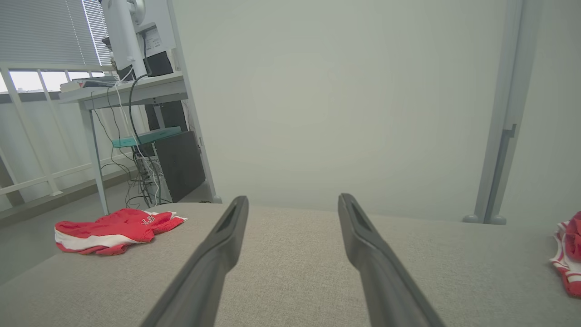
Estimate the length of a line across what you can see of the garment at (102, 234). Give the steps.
Physical size ~ 29.1 cm
Endpoints: (56, 244), (186, 218)
Size in pixels = sqrt((186 - 56)**2 + (244 - 218)**2) = 133 px
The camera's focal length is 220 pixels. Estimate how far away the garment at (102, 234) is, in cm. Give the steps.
Depth = focal length * physical size / size in pixels = 220 * 29.1 / 133 = 48.1 cm
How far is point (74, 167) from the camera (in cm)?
180.7
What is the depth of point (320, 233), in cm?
40.0
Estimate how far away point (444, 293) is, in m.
0.254
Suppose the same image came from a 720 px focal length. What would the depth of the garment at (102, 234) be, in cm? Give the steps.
Depth = focal length * physical size / size in pixels = 720 * 29.1 / 133 = 157.5 cm
